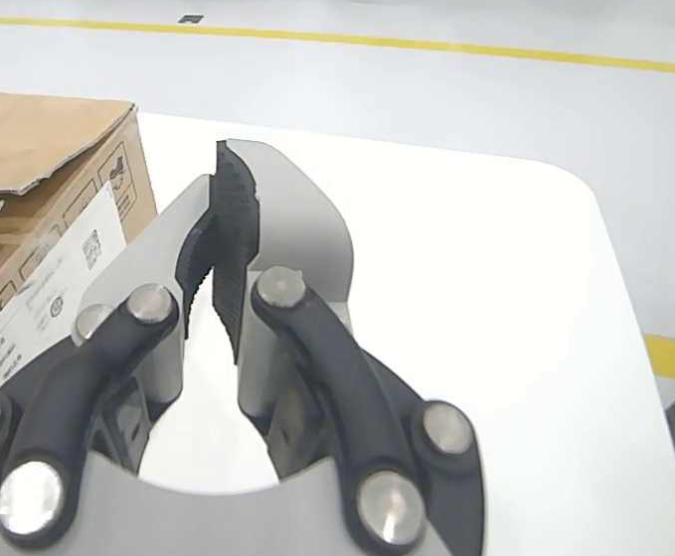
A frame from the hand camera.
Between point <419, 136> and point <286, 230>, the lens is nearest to point <286, 230>.
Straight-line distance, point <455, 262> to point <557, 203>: 13.0 centimeters.
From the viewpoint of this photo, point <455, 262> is 42.8 centimeters away.
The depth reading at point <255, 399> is 9.7 centimeters.
